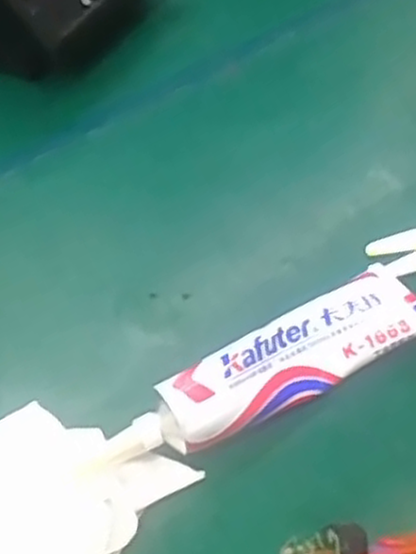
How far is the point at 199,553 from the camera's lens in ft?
1.017

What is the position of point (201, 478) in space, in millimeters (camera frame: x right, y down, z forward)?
(-2, 85, 328)

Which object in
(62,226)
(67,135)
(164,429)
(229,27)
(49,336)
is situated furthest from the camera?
(229,27)

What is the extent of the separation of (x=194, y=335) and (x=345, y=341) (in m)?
0.076

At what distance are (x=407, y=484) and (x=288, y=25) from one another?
1.101 ft

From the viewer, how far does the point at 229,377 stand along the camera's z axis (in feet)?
1.076

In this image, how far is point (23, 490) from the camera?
0.324m

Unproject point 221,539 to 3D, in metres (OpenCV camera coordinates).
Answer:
(0.006, 0.105, 0.313)

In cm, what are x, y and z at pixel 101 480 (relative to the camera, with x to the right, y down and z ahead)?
(-4.3, 8.2, 31.8)

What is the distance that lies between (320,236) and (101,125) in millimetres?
164

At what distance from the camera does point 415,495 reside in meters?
0.314

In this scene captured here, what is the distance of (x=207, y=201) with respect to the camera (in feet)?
1.385

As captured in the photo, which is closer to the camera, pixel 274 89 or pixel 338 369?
pixel 338 369

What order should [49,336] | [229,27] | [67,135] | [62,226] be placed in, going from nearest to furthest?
[49,336] → [62,226] → [67,135] → [229,27]

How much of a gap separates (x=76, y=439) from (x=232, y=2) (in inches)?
14.16

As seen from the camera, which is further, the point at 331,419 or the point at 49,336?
the point at 49,336

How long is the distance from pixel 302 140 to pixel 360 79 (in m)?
0.072

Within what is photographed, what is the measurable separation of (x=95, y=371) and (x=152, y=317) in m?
0.039

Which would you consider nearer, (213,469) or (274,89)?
(213,469)

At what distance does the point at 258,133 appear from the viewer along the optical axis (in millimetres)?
453

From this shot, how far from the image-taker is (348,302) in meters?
0.350

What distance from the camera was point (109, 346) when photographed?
1.233 feet

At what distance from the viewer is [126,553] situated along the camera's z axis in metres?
0.311
